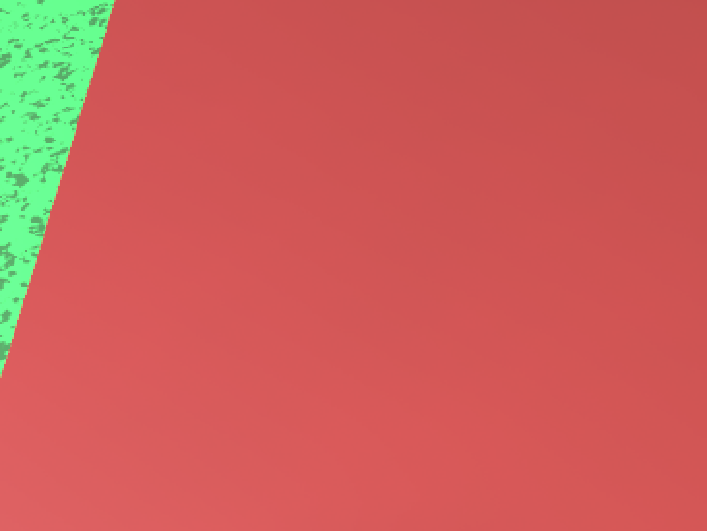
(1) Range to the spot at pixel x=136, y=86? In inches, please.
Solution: 14.5 inches
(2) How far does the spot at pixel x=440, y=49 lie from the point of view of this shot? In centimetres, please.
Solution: 37.3 centimetres
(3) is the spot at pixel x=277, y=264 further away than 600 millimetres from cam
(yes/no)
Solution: No
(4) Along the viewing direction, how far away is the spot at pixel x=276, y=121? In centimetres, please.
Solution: 35.0 centimetres
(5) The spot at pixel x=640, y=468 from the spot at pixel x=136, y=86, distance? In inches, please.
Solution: 7.9 inches
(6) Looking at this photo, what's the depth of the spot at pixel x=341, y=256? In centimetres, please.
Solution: 30.4 centimetres
